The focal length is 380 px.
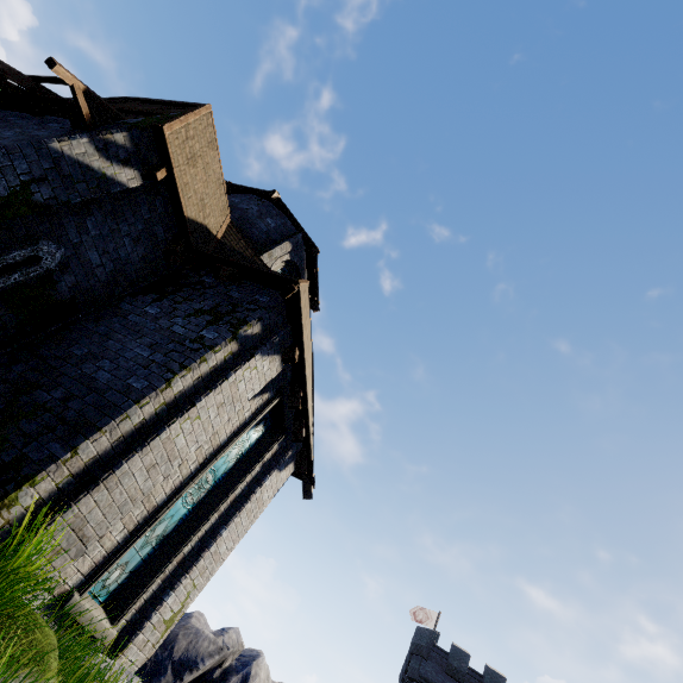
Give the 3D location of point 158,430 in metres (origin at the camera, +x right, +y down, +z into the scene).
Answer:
(-2.89, 1.39, 6.06)

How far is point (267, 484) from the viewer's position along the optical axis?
9.79 metres

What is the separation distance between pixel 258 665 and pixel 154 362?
29.4 ft

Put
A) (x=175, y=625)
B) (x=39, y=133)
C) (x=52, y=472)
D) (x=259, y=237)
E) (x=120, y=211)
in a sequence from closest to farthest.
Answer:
(x=52, y=472) → (x=39, y=133) → (x=120, y=211) → (x=175, y=625) → (x=259, y=237)

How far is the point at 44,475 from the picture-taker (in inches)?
192

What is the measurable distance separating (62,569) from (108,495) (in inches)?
40.5

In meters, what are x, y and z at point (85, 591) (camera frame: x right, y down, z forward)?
(-3.90, 3.78, 5.90)

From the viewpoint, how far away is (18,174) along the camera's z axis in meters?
5.86

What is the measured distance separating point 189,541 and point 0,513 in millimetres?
3981

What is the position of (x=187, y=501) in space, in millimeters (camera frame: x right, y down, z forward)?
(-3146, 3233, 7825)

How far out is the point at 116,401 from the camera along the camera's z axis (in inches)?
226

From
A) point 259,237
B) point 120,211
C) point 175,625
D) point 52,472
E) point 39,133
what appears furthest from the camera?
point 259,237

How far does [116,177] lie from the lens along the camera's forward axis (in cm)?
709

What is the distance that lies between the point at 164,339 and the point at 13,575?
4152 millimetres

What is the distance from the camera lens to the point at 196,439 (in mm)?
6853

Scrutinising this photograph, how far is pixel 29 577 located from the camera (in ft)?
11.0

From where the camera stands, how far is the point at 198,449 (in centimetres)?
730

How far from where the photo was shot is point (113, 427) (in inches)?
217

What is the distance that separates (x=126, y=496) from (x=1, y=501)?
1586 mm

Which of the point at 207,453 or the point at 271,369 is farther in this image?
the point at 271,369

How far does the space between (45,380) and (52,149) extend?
12.1ft

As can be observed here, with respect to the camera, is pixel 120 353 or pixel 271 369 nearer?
pixel 120 353

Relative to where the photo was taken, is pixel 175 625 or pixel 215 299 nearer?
pixel 215 299
